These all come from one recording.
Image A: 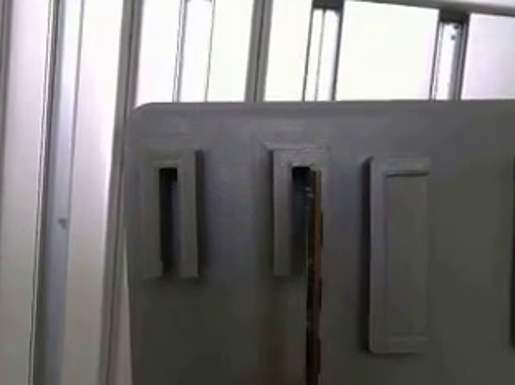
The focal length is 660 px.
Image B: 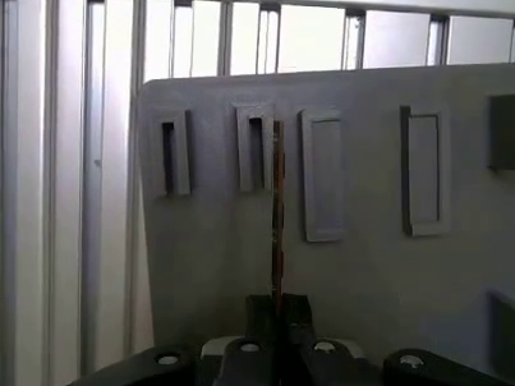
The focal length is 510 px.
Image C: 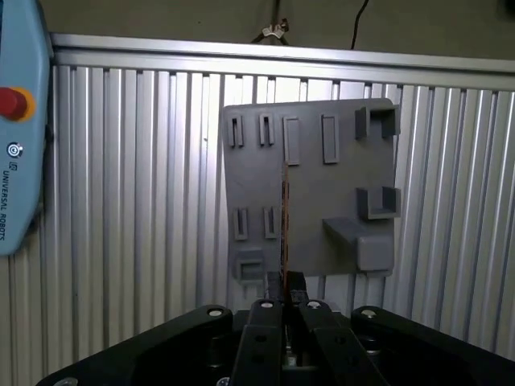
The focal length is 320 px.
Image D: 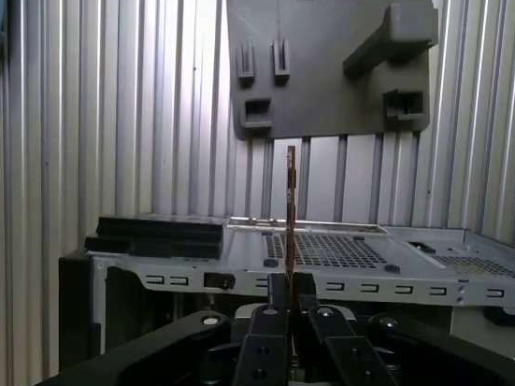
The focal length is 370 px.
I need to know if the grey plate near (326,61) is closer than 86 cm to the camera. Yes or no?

yes

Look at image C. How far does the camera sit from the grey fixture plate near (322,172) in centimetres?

38.7 cm

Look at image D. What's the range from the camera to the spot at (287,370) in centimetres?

8.6 cm

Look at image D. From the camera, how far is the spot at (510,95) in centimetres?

38.5 cm

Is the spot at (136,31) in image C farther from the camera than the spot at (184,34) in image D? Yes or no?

yes

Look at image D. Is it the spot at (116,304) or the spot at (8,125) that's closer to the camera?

the spot at (116,304)

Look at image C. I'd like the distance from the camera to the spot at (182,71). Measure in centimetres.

38.1 cm

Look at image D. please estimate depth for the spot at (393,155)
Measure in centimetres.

39.1 cm

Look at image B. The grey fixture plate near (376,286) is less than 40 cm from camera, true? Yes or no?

yes

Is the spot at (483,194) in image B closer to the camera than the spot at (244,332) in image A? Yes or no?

no

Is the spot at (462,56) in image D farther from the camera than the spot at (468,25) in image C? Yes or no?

no

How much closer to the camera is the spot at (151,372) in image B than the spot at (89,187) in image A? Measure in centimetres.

10.0 cm

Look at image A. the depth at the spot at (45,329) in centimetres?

20.7 cm

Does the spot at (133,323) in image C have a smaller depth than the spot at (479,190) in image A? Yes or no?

no

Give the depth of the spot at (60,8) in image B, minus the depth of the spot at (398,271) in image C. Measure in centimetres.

-18.7 cm

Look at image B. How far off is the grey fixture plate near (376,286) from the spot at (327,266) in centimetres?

2.5 cm

